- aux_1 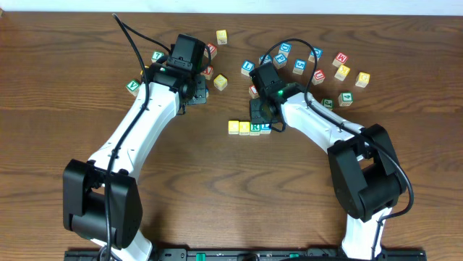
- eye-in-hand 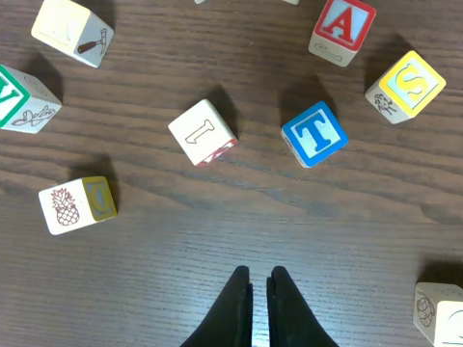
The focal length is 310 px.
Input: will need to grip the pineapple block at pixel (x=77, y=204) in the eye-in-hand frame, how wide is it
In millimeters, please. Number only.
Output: 30
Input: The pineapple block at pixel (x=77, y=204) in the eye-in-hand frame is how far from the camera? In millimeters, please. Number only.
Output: 196
